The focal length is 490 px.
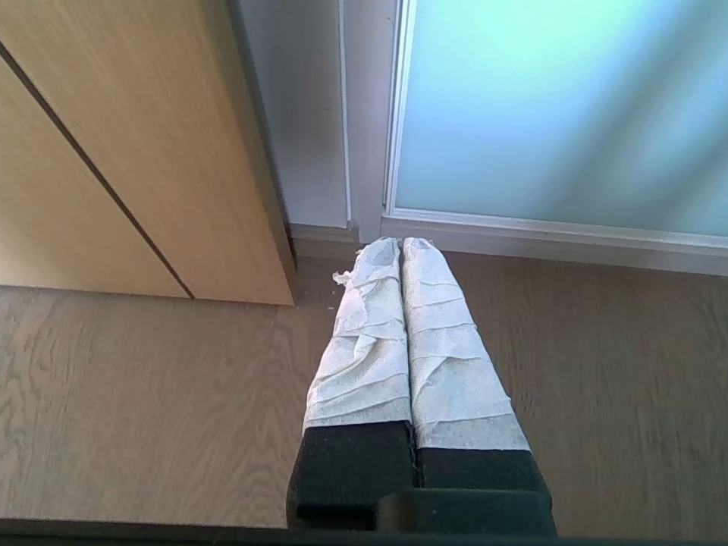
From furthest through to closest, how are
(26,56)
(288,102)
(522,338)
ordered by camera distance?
1. (522,338)
2. (288,102)
3. (26,56)

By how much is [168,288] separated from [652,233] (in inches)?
28.44

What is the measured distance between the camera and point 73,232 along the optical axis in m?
0.581

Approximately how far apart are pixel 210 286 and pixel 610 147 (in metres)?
0.549

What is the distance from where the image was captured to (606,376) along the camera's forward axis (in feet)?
2.367

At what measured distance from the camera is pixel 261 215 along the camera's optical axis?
0.522 metres

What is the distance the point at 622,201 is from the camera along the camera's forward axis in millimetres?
687

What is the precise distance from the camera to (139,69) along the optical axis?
35.5cm

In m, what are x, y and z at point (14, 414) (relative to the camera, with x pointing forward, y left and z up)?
(0.695, 0.509, -0.206)

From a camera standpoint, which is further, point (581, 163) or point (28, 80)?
point (581, 163)

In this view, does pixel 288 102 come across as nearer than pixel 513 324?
Yes

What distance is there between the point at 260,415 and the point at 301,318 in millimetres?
156

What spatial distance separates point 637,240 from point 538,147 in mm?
267

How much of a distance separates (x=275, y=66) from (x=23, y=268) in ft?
1.615

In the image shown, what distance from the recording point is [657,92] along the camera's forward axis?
0.516m

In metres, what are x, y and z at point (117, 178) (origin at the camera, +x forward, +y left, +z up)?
(0.476, 0.242, 0.092)

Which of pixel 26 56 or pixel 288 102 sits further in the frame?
pixel 288 102

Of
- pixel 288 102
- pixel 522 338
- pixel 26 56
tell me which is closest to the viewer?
pixel 26 56

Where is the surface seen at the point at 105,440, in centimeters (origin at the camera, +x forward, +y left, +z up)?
(67.8, 36.3, -23.7)

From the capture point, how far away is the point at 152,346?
0.738 metres

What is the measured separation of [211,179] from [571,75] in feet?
1.228

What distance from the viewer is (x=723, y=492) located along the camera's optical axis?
0.655m

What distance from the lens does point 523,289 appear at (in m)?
0.781
